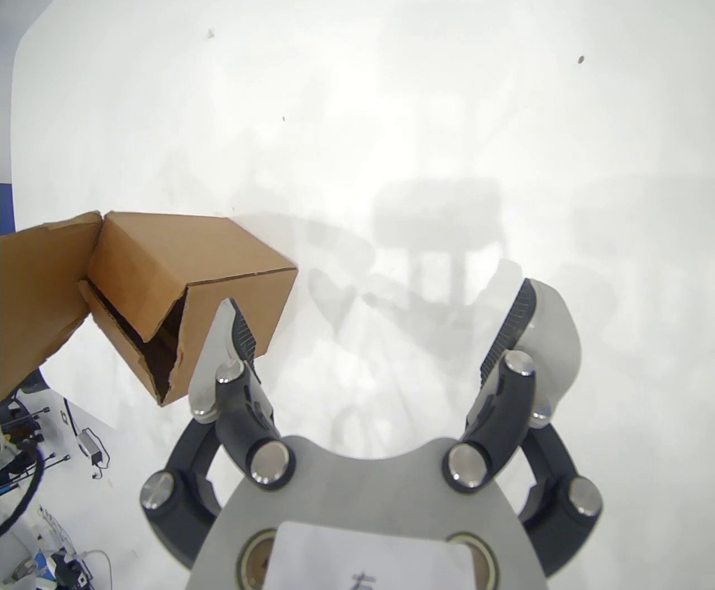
How far into the scene is point x=434, y=177, counting from the camera? In inches, please.

5.8 inches

From point x=534, y=144, how far is point x=556, y=225? In inches, please.

1.6 inches

Does the camera see point x=442, y=337 at a greater distance than point x=556, y=225?

Yes

If you stretched a string from point x=442, y=337 straight to point x=638, y=542, how long would it be? In inches, please.

6.1 inches

Which one is closer up, point x=205, y=166 or point x=101, y=544?

Point x=205, y=166

Is the camera more than 4 inches away from point x=638, y=542?

Yes

Find the distance between point x=205, y=166 and point x=434, y=177. In inches, please.

7.2 inches

Depth of point x=534, y=144 from the viewer? In inches, please.

5.1 inches

